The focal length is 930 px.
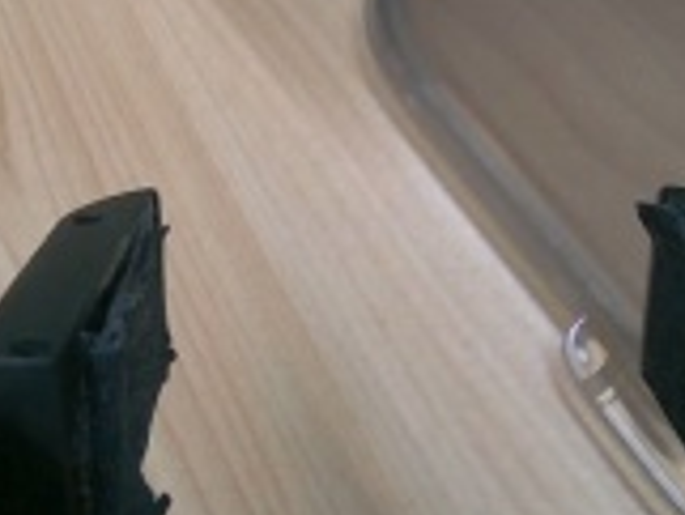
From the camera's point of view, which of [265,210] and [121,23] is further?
[121,23]

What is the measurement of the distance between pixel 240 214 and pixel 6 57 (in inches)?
2.71

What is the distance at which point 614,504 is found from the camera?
16.1cm

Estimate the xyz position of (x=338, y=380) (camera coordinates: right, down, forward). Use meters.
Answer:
(-0.001, 0.022, 0.171)

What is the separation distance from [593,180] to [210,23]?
92 mm

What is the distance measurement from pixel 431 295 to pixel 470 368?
0.016 meters

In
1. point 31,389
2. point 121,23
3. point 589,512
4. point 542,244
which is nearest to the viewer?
point 31,389

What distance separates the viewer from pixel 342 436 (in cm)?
16.7

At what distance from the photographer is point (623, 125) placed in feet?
0.638

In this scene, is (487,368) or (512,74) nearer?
(487,368)

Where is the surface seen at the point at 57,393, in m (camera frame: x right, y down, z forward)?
(-0.021, 0.010, 0.068)

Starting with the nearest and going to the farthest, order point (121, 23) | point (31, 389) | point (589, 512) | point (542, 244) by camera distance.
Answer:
point (31, 389)
point (589, 512)
point (542, 244)
point (121, 23)

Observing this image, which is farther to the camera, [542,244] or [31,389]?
[542,244]

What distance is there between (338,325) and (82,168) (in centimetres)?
6.4

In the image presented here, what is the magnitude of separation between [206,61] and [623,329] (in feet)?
0.343

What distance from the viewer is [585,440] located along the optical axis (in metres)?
0.166

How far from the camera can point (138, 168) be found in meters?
0.192

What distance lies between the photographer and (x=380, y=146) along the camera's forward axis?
0.194 metres

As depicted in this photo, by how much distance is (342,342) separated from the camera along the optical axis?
17.5 cm

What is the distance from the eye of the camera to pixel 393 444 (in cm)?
16.6

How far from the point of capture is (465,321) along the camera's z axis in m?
0.176

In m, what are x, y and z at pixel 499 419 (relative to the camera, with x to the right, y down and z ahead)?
(0.028, 0.029, 0.168)
